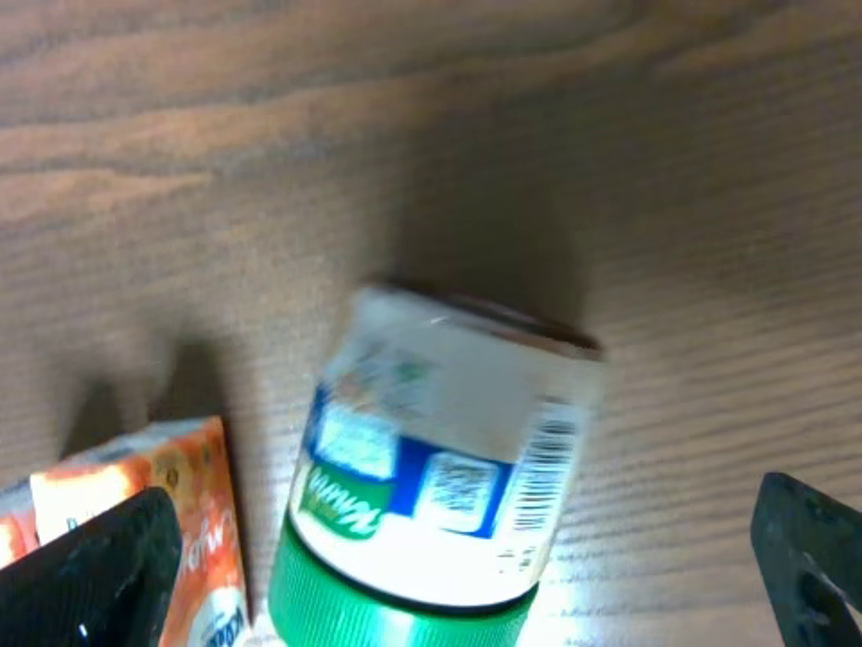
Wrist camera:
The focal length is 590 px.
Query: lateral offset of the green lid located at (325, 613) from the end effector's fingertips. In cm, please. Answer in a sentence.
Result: The left/right displacement of the green lid located at (325, 613) relative to the tool tip is 2.6 cm left.
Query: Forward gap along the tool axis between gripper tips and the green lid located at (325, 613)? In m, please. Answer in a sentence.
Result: The fingertips would come level with the green lid located at (325, 613) after a forward move of 0.010 m.
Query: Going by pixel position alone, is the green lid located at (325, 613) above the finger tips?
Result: No.
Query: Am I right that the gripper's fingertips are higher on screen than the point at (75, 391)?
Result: No.
